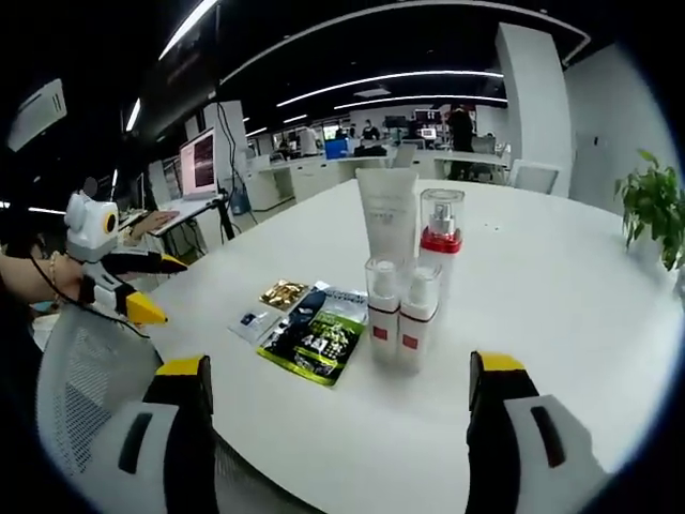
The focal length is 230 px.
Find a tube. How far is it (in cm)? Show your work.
Location: (387, 220)
Endpoints: (365, 218), (417, 217)
Size in pixels = √((417 - 365)² + (218 - 217)²) = 52 px
Physical size ≈ 5.0 cm
Depth = focal length · physical size / size in pixels = 230 · 5.0 / 52 = 22.1 cm
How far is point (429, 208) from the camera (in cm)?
18.6
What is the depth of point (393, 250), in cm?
22.0
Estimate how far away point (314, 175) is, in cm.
281.2
